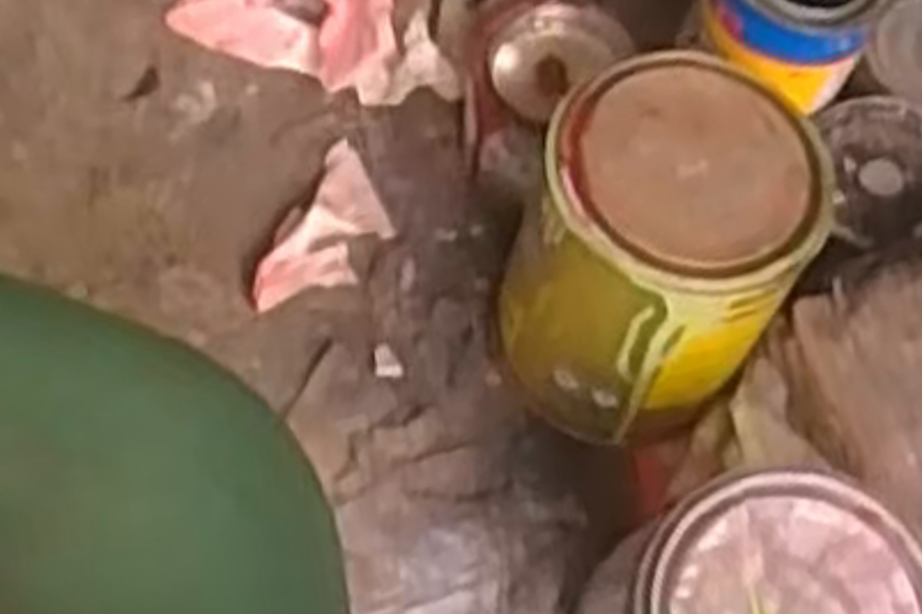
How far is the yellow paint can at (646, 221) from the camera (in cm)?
64.5
